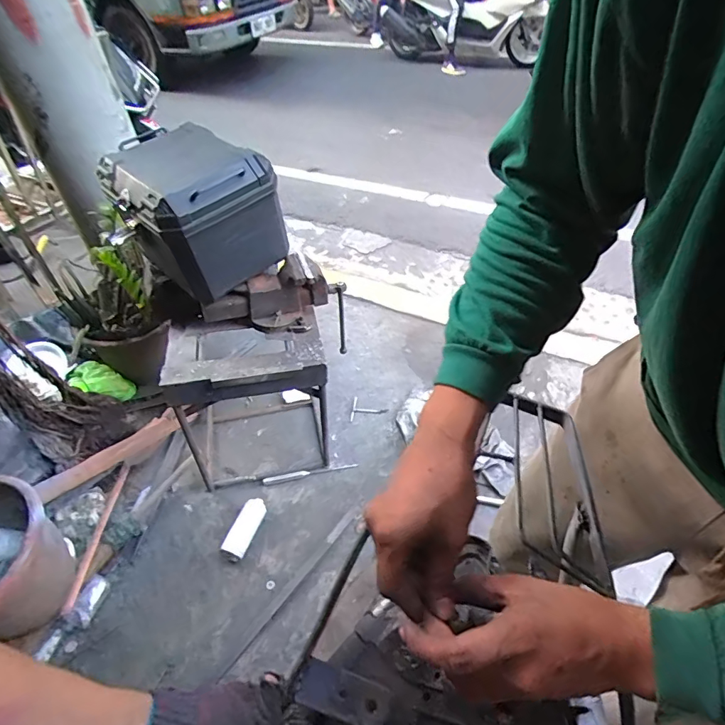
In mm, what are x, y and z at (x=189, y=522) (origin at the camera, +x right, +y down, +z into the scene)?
(-510, 470, 1326)

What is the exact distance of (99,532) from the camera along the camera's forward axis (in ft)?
4.146

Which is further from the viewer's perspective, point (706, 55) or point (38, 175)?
point (38, 175)

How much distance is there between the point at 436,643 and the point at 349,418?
1.315m

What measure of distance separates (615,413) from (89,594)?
130.1 cm

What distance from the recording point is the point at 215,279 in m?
1.089

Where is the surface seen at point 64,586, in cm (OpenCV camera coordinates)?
(-74.4, 55.7, 112.3)

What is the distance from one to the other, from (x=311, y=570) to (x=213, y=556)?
11.09 inches

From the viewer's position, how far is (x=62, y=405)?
1.371 m

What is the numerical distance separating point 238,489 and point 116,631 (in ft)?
1.479

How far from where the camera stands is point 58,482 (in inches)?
50.33

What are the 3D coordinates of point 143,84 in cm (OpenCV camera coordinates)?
(-112.5, -142.3, 230.9)

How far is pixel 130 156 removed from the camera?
3.533 ft

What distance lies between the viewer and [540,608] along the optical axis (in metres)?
0.307

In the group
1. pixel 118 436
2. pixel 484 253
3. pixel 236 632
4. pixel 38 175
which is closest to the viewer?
pixel 484 253

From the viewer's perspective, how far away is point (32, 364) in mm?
1236

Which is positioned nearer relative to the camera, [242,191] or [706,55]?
[706,55]

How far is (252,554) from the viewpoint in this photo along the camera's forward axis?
1.261 meters

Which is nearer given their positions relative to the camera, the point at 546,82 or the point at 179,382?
the point at 546,82

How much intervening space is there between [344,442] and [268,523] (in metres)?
0.356

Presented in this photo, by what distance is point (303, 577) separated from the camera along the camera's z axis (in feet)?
3.918

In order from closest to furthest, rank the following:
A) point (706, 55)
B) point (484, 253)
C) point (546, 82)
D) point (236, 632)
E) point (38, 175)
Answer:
1. point (706, 55)
2. point (546, 82)
3. point (484, 253)
4. point (236, 632)
5. point (38, 175)

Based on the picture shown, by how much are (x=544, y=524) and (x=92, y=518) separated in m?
1.249
